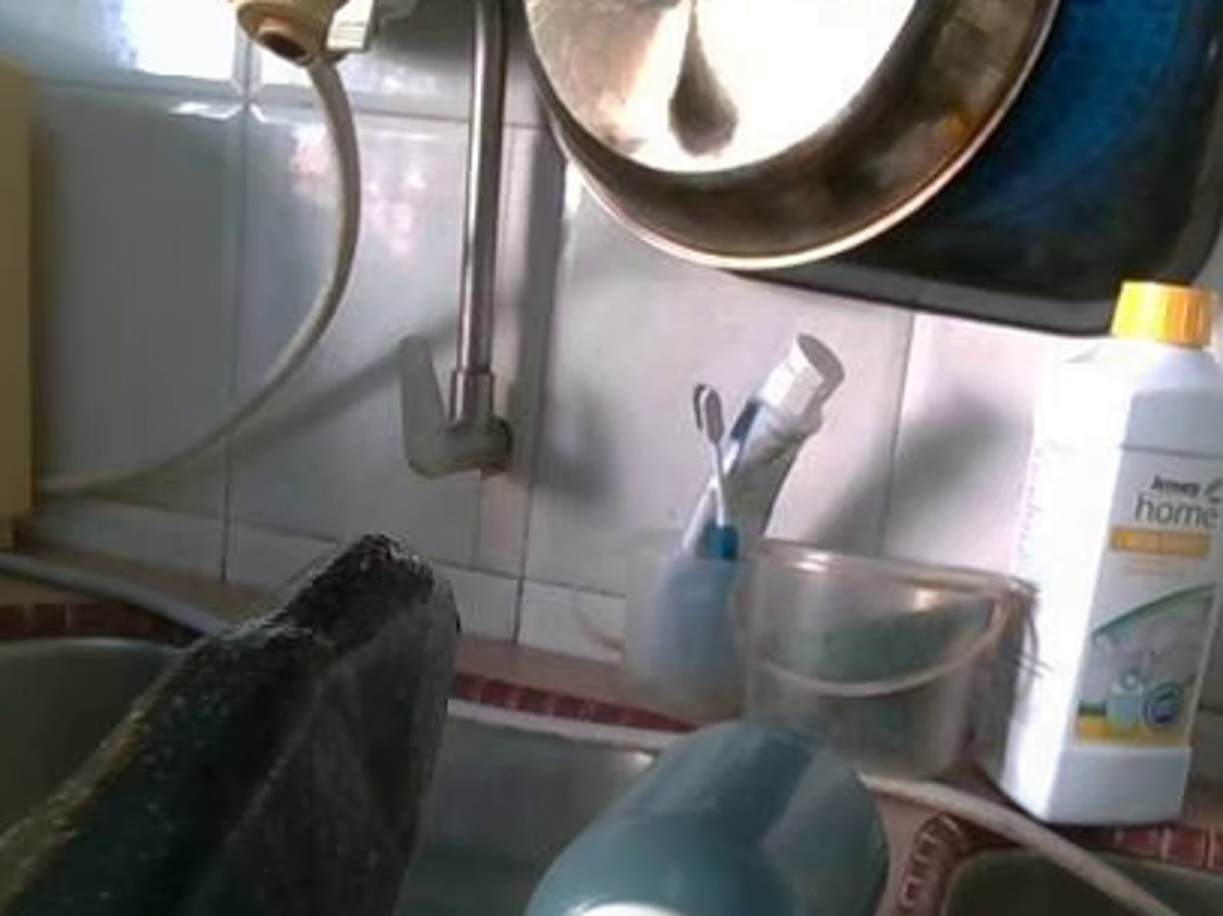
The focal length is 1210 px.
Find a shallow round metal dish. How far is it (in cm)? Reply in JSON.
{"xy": [788, 28], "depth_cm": 49.9}
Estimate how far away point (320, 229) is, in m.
0.655
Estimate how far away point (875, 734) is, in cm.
50.3
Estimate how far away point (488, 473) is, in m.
0.650
